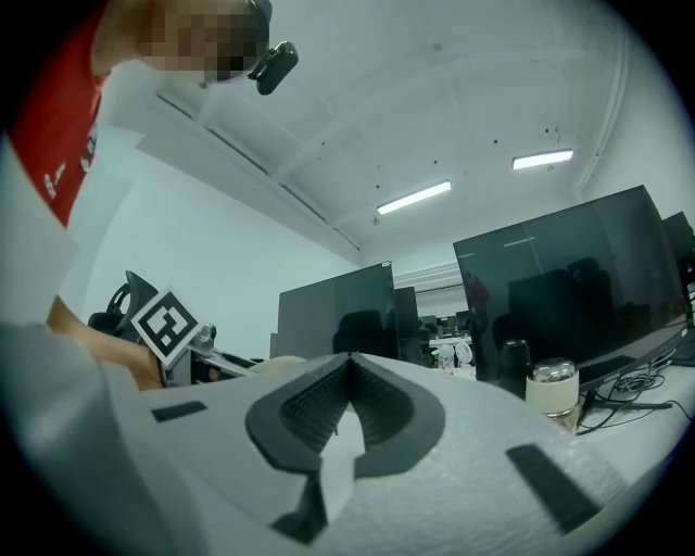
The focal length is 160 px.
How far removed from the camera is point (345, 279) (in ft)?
1.751

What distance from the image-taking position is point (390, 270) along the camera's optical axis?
1.414ft

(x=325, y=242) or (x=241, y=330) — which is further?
(x=325, y=242)

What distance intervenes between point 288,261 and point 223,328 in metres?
1.342

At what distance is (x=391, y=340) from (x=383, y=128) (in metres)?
2.627

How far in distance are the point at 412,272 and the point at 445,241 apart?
39.32 inches

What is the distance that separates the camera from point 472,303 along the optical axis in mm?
297

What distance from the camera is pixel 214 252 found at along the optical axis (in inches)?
63.31

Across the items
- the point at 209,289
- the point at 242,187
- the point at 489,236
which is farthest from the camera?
the point at 242,187

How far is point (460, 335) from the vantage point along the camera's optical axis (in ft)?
9.186

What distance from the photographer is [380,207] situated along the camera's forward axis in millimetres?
2524

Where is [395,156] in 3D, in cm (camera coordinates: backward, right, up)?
(-220.6, 74.0, 185.6)

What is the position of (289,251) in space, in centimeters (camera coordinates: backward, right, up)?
(-254.5, -95.8, 37.7)

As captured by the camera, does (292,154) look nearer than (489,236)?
No

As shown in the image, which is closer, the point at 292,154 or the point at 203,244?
the point at 203,244

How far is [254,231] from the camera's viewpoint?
6.932ft

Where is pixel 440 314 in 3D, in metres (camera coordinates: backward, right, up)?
(-3.157, 1.935, -0.840)

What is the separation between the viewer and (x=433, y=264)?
3174mm

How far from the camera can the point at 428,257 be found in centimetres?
327.9

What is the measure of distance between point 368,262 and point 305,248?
6.170ft

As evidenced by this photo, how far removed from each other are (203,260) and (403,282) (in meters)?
3.469

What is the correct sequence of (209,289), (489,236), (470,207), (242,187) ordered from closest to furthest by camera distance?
(489,236) → (209,289) → (242,187) → (470,207)

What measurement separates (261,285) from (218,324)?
2.370 ft
